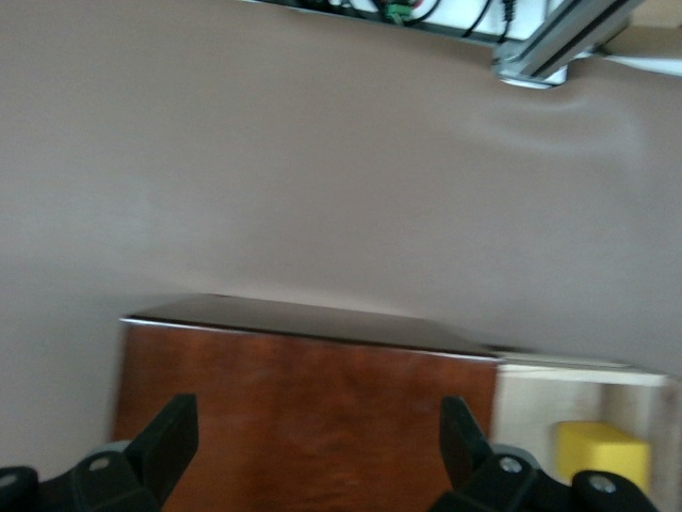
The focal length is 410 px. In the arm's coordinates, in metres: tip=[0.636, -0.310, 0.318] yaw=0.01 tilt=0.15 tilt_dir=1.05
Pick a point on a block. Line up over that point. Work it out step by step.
Block: at (601, 453)
Where the gripper would land: (316, 361)
Gap right in the picture ≈ 0.244 m
Gap up in the picture ≈ -0.100 m
Picture right, in the arm's axes = (cos(yaw), sin(yaw)) = (cos(0.01), sin(0.01)) = (1.000, 0.010)
Picture up, in the arm's axes = (-sin(yaw), cos(yaw)) = (-0.010, 1.000)
Move = gap right × picture right + gap up × picture up = 0.244 × (1.000, 0.010) + (-0.100) × (-0.010, 1.000) = (0.245, -0.098) m
New position = tip + move = (0.636, -0.310) + (0.245, -0.098) = (0.881, -0.408) m
Distance to move = √(0.245² + (-0.098)²) = 0.264 m
Lined up already (within 0.02 m)? 0.264 ≥ 0.02, so no
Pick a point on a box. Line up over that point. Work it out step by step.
Box: at (309, 395)
Where the gripper would land: (316, 361)
Gap right in the picture ≈ -0.005 m
Gap up in the picture ≈ -0.022 m
Picture right, in the arm's axes = (cos(yaw), sin(yaw)) = (cos(0.01), sin(0.01)) = (1.000, 0.010)
Picture up, in the arm's axes = (-sin(yaw), cos(yaw)) = (-0.010, 1.000)
Move = gap right × picture right + gap up × picture up = -0.005 × (1.000, 0.010) + (-0.022) × (-0.010, 1.000) = (-0.005, -0.022) m
New position = tip + move = (0.636, -0.310) + (-0.005, -0.022) = (0.631, -0.332) m
Distance to move = √((-0.005)² + (-0.022)²) = 0.023 m
Lined up already (within 0.02 m)? 0.023 ≥ 0.02, so no
